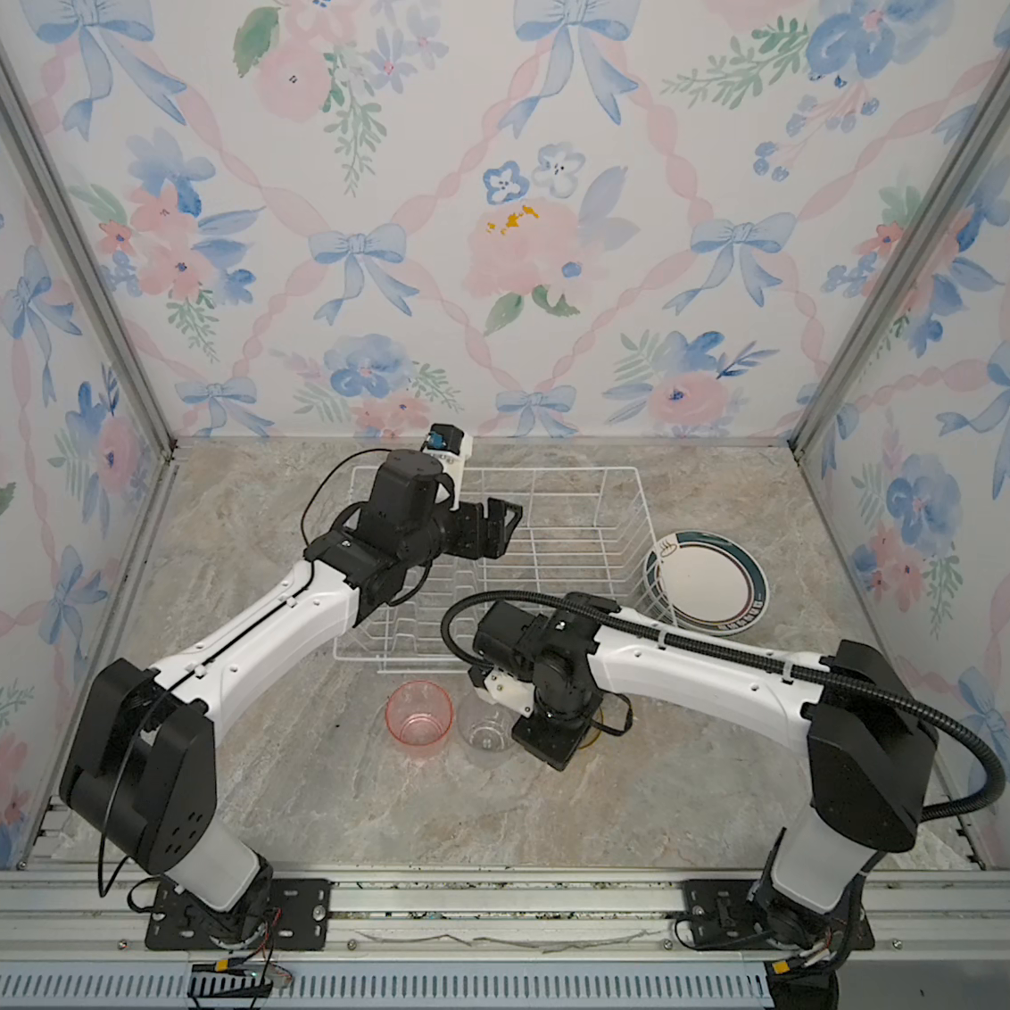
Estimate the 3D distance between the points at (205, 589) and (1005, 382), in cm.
111.9
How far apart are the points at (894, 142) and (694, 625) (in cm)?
68.4
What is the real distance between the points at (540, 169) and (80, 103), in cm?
58.5
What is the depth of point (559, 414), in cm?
123.1
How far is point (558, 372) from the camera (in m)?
1.157
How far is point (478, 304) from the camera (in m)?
1.054
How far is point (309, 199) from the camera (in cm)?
92.9
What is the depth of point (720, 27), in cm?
77.8
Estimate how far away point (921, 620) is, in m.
0.955
